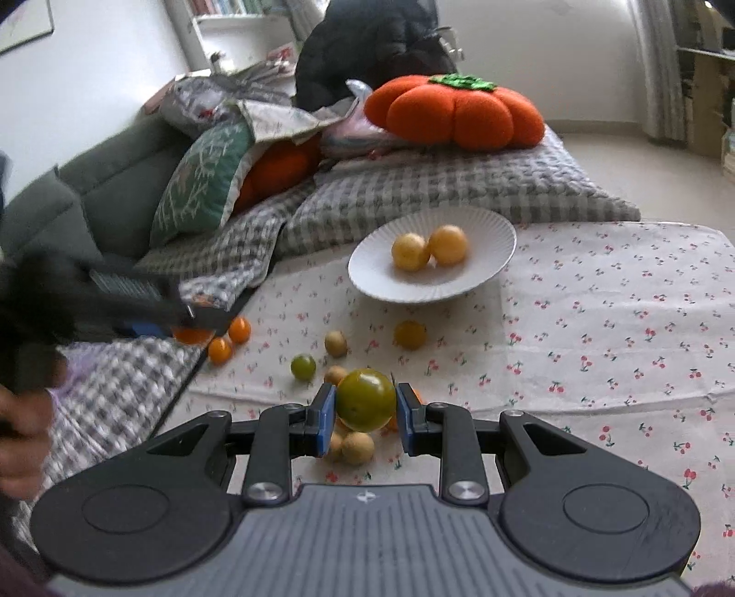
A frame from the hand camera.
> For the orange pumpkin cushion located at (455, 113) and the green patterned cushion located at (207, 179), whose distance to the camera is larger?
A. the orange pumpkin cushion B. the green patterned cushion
B.
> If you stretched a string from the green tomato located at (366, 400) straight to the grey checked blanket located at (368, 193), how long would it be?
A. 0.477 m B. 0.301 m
A.
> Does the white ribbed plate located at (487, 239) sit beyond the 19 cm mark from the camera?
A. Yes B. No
A.
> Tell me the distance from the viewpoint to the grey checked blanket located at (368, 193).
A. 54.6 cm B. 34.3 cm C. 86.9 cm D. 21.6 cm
A.
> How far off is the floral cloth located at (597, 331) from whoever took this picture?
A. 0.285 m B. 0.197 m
A.
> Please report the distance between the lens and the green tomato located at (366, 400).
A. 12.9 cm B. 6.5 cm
A.
